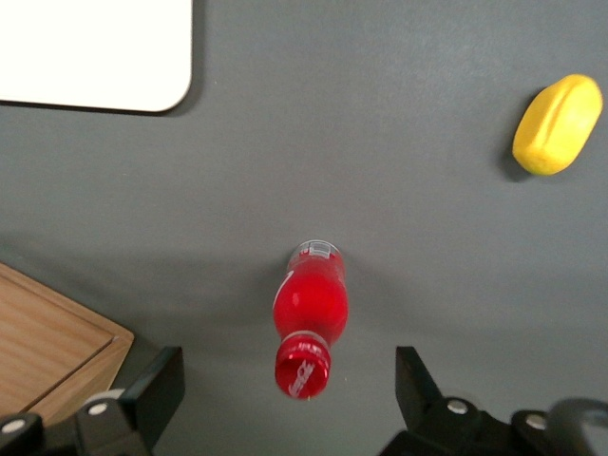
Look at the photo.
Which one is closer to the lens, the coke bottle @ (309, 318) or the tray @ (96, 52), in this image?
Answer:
That's the coke bottle.
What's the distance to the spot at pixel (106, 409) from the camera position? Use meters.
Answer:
Approximately 0.096 meters.
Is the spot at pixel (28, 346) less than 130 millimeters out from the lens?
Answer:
no
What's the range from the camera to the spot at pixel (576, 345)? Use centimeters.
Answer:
I'd say 36.4 centimeters.
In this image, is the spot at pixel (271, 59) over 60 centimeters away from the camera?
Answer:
no
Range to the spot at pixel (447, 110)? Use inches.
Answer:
Approximately 12.8 inches.
